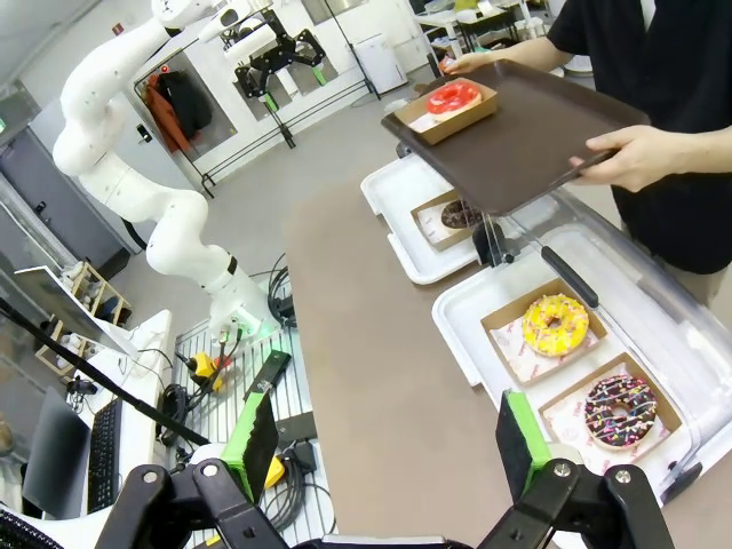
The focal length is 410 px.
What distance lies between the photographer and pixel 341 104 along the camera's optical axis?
4.117 meters

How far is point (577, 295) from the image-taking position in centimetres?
55.1

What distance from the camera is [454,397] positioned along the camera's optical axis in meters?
0.574

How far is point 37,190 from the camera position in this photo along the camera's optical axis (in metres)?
3.289

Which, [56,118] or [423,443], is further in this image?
[56,118]

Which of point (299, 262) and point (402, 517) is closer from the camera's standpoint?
point (402, 517)

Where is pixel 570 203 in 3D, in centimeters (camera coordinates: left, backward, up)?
(-36.5, -67.9, 14.5)

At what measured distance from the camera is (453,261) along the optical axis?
0.720 meters

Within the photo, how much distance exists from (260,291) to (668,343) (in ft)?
3.135

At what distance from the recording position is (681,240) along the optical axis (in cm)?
51.7

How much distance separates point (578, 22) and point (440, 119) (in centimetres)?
33.7

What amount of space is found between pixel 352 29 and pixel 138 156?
2.498 m

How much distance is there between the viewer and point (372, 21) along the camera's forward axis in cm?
362.5

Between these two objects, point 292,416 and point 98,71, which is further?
point 292,416

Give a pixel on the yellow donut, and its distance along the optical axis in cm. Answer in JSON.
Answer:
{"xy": [555, 325], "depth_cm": 53.9}

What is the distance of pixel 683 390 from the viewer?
403mm

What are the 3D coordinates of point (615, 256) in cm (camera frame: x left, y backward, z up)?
(-39.2, -57.4, 4.3)

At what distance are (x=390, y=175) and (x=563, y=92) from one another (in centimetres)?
54.7
